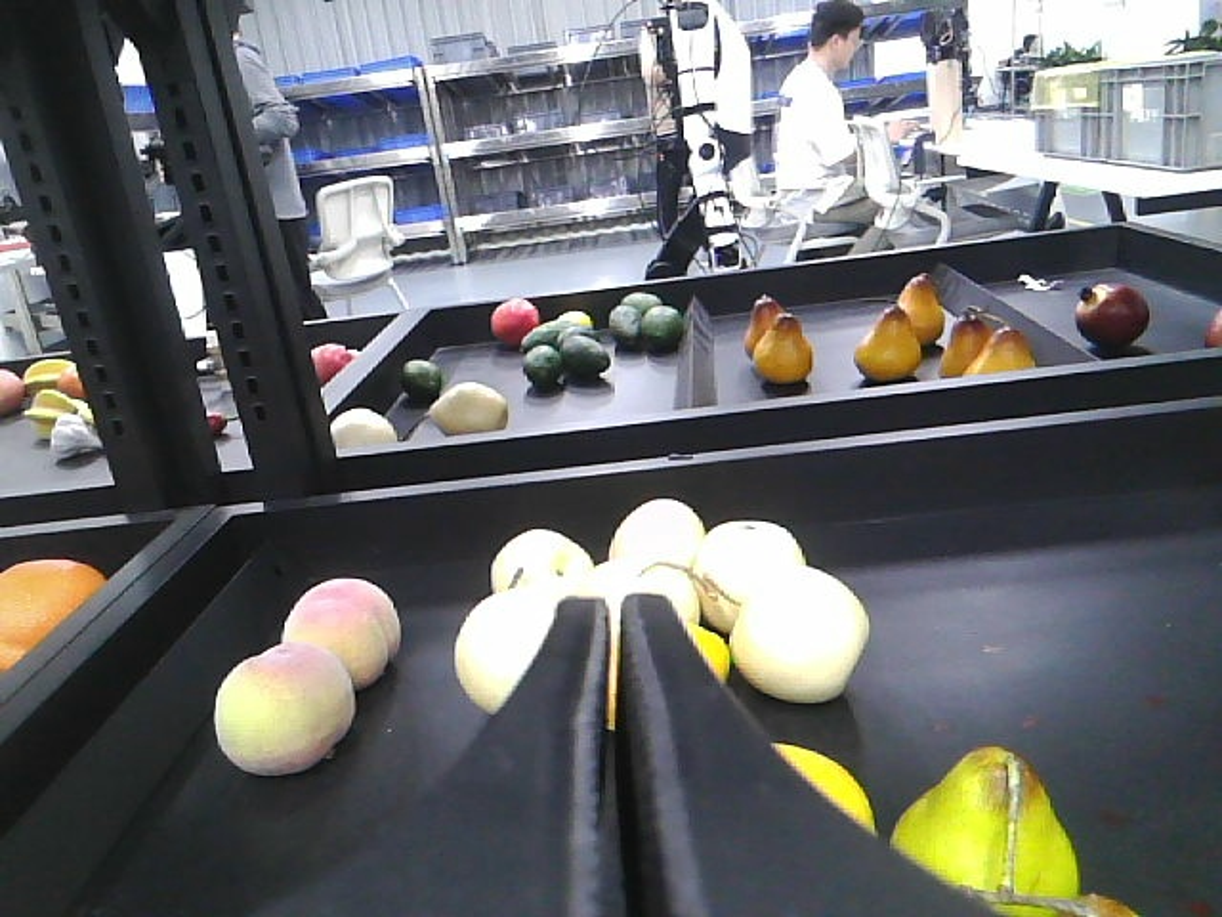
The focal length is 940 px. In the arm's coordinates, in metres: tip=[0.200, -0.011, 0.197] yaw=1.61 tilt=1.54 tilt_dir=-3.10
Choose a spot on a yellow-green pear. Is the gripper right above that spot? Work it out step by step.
Yellow-green pear: at (984, 828)
Going straight down, the gripper lands: below the picture
Error right in the picture ~ 0.139 m
Error up in the picture ~ 0.191 m
Picture right, in the arm's axes = (cos(yaw), sin(yaw)) = (cos(1.61), sin(1.61)) = (-0.039, 0.999)
Picture up, in the arm's axes = (-sin(yaw), cos(yaw)) = (-0.999, -0.039)
Move = error right * picture right + error up * picture up = 0.139 * (-0.039, 0.999) + 0.191 * (-0.999, -0.039) = (-0.196, 0.131) m
Goal = tip + move = (0.200, -0.011) + (-0.196, 0.131) = (0.004, 0.120) m
Length of the move = sqrt((-0.196)**2 + 0.131**2) = 0.236 m
Lined up (within 0.02 m)? 0.236 >= 0.02, so no
